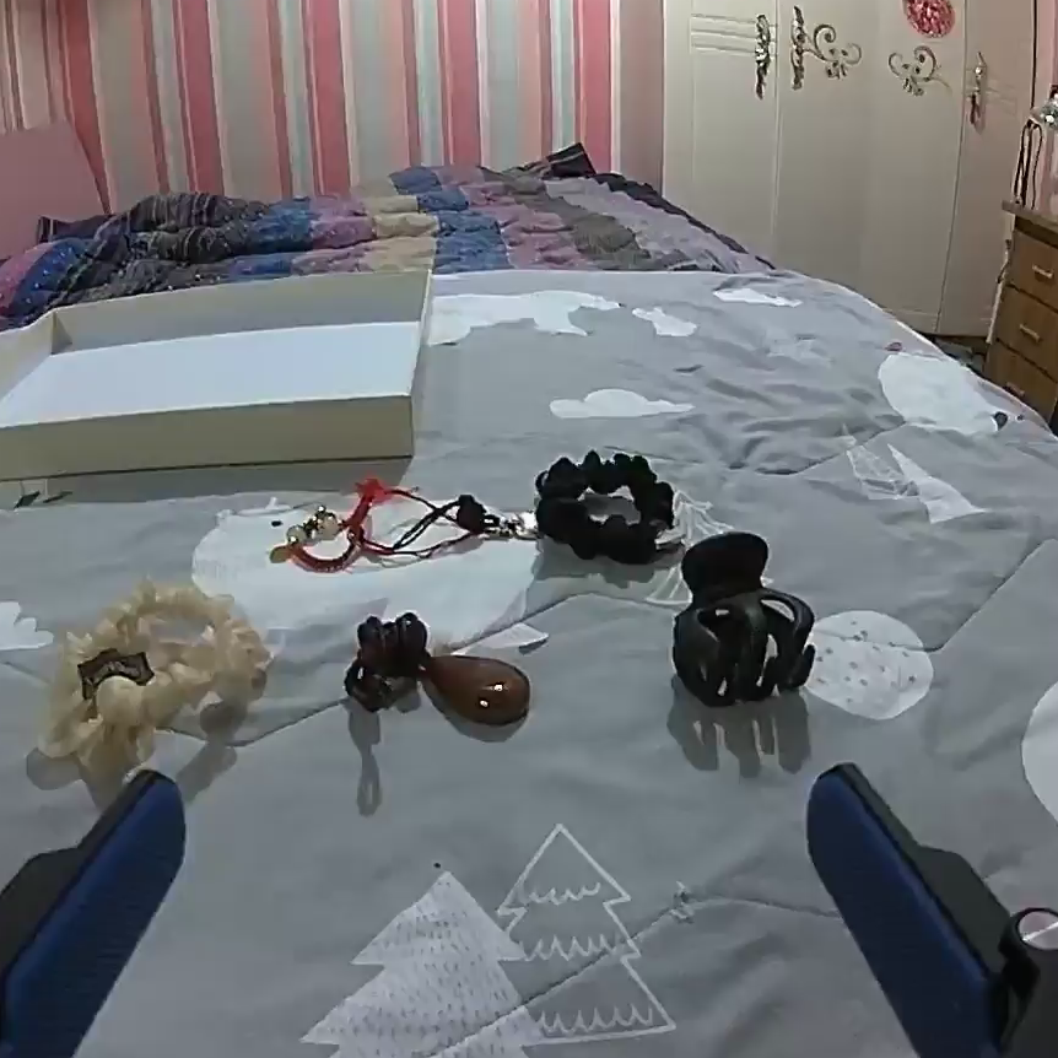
### A point one quarter of the way from the black scrunchie at 615,538 toward the cream scrunchie at 104,727 lies on which side of the black scrunchie at 615,538, right or left?
left

### If a bug swapped left and right in a detector, which object would it wrongly call the right one, the black scrunchie at 615,538 or the cream scrunchie at 104,727?
the cream scrunchie

### A hand reaching in from which edge of the photo is less likely to knock the white tray at 295,366, right or left?
right

